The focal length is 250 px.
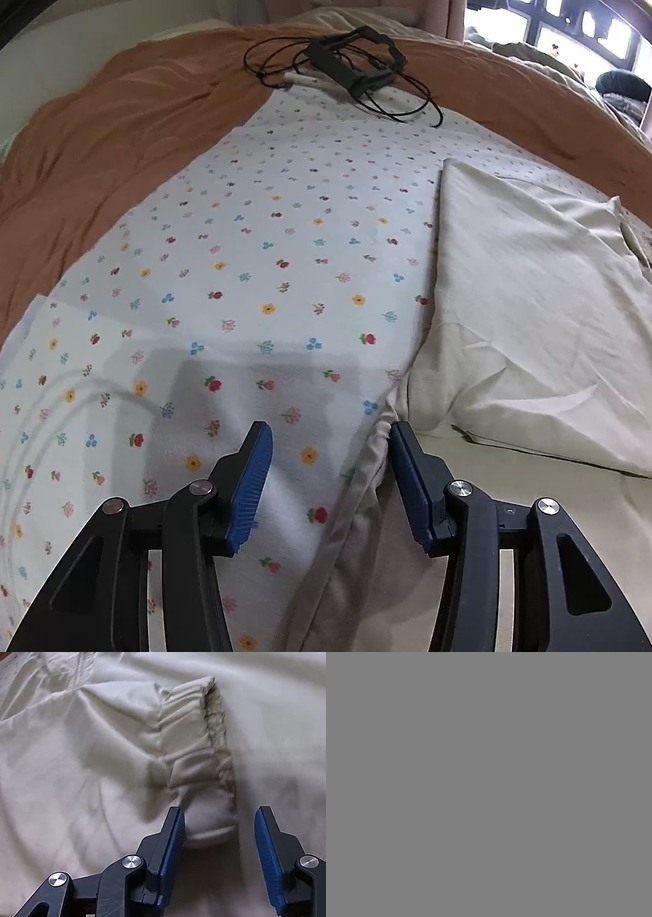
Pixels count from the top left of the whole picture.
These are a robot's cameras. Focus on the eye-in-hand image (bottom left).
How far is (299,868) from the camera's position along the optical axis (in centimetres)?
6.9

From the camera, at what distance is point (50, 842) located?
0.620ft

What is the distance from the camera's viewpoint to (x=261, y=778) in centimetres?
13.6

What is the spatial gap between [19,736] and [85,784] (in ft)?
0.475

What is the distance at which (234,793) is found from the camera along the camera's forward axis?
0.137 metres

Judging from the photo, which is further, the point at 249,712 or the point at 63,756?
the point at 63,756

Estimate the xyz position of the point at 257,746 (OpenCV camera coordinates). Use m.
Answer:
(0.057, -0.023, 0.144)

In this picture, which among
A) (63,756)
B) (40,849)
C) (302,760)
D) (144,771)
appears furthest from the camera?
(63,756)

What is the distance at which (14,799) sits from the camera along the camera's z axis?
229 millimetres

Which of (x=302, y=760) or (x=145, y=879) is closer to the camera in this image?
(x=145, y=879)

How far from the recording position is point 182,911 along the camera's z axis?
12.8cm

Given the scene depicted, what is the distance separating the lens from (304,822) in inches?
4.60

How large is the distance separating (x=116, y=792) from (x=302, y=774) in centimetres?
12.0

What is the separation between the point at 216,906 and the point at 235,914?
0.035 ft

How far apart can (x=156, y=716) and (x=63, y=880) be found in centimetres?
11.5

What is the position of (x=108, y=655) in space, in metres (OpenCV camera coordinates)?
(-0.067, -0.139, 0.252)

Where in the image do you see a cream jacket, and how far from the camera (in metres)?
[296, 665], 0.149 metres

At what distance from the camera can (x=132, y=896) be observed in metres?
0.076
